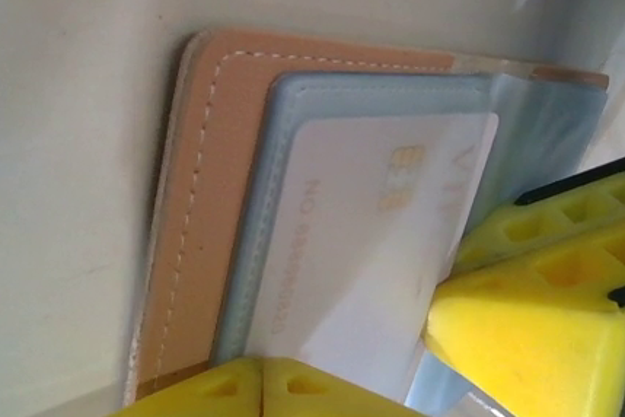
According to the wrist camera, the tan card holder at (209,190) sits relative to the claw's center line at 38 mm up.
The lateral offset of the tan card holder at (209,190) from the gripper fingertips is 7 mm to the left.
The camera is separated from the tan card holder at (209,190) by 73 mm.
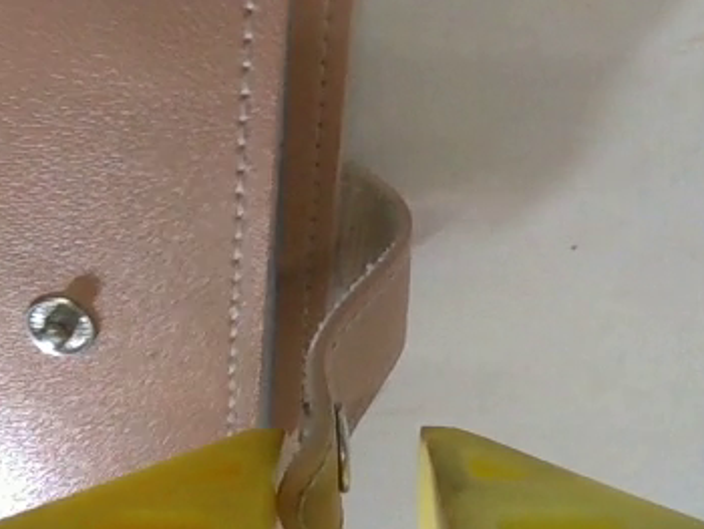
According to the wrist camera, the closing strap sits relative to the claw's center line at 6 mm up.
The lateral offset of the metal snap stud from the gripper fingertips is 41 mm to the left.
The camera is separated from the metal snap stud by 111 mm.
